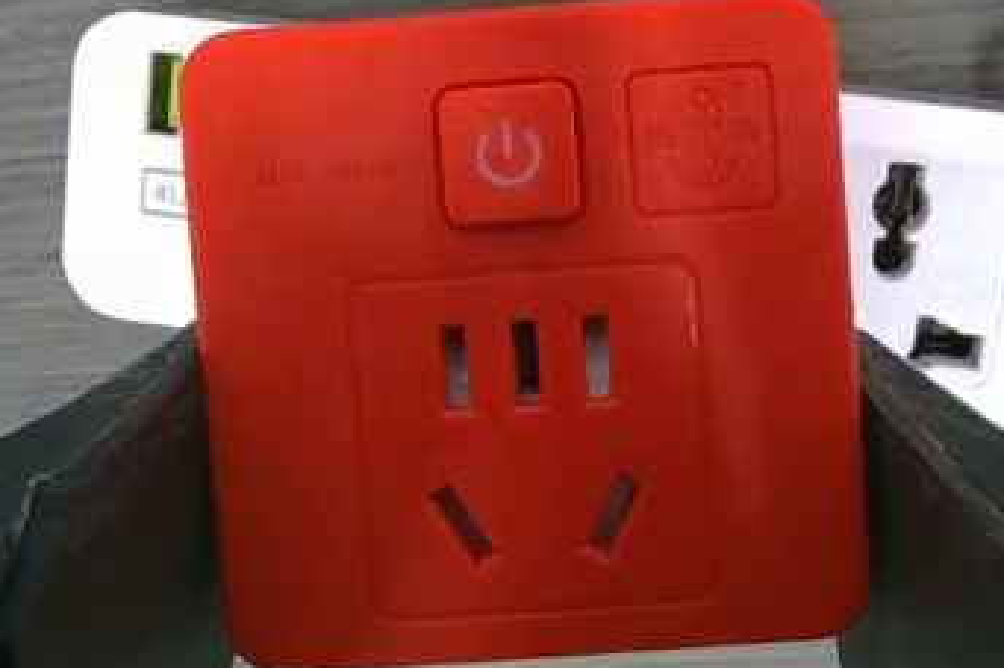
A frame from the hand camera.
Q: Is the red plug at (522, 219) narrower than 10 cm or not? (yes/no)
A: yes
Q: When the power strip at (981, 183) is the comparison point, does the red plug sit farther from the camera or closer to it?
A: closer
Q: In which horizontal direction must the power strip be translated to be centred in the frame?
A: left
